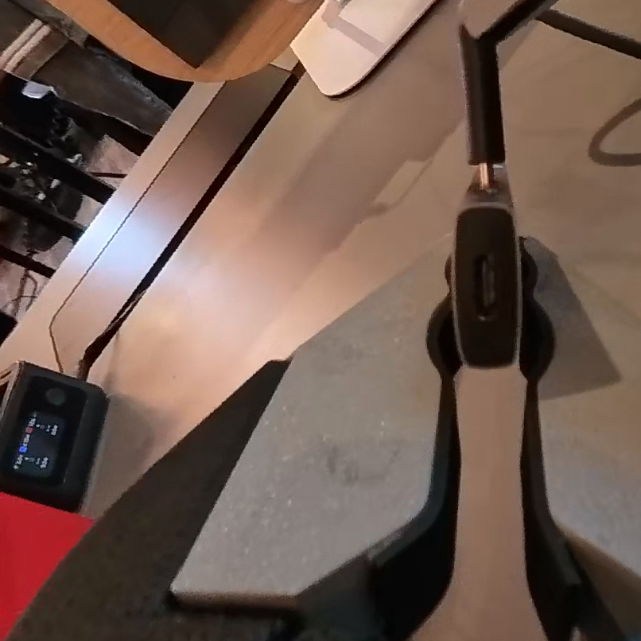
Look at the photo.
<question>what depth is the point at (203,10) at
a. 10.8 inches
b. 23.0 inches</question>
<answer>a.</answer>
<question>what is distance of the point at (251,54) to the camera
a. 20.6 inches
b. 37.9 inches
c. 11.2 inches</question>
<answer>c.</answer>
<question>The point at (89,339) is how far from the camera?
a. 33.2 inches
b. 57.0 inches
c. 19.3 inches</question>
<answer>c.</answer>
